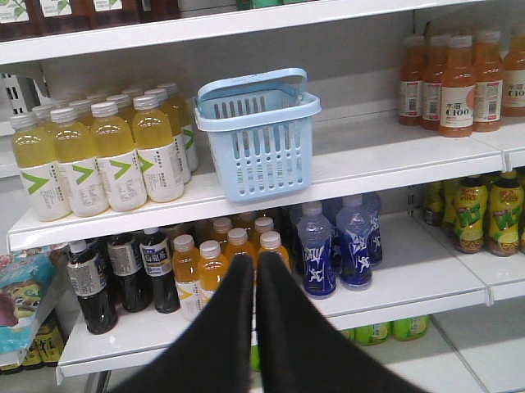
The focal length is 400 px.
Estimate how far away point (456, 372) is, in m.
0.958
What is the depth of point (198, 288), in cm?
81.2
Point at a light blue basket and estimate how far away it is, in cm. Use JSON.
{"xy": [254, 116], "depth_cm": 59.5}
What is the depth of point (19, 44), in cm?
56.6
